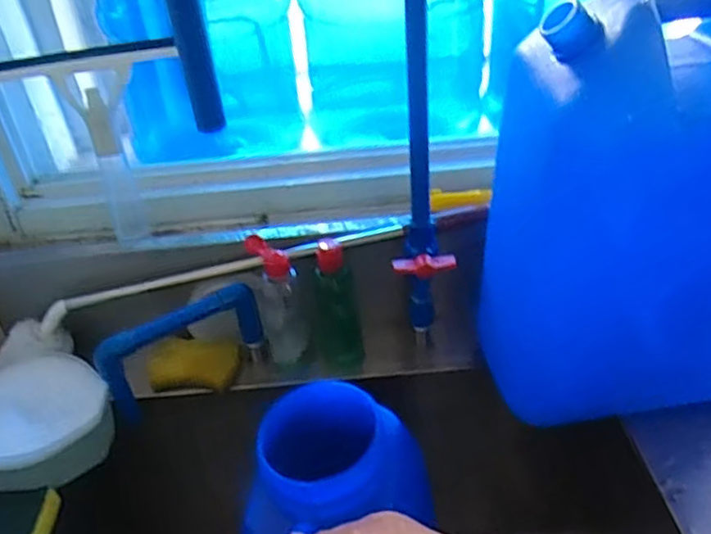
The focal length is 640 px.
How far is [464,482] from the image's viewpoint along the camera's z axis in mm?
1116

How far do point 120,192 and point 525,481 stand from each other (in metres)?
0.769

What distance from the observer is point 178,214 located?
2.590 ft

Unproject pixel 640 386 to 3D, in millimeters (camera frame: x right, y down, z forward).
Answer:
(271, 113, 605)

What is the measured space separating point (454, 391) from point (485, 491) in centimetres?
17.7

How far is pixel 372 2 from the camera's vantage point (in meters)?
0.878

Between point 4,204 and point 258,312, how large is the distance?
34.6 cm

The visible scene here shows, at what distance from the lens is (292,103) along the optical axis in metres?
0.970

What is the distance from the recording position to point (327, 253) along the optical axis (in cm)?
69.9

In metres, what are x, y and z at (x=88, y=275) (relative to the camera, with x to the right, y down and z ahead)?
(-0.308, 0.010, 0.734)

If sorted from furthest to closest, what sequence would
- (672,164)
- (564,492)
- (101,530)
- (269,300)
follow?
(564,492) → (101,530) → (269,300) → (672,164)

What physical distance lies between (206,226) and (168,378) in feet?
0.650

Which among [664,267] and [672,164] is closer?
[672,164]

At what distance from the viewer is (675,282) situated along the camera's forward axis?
1.780 feet

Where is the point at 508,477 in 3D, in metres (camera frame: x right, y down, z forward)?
(0.257, 0.355, 1.070)

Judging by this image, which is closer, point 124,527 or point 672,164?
point 672,164

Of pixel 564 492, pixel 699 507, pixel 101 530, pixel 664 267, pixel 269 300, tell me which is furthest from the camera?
pixel 564 492

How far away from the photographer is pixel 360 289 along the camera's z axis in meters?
0.790

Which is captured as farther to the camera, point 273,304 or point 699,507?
point 273,304

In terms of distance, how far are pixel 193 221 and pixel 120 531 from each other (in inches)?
17.55

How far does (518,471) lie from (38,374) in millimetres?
752

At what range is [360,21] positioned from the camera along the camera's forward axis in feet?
2.925

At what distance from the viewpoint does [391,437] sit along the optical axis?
0.585 metres
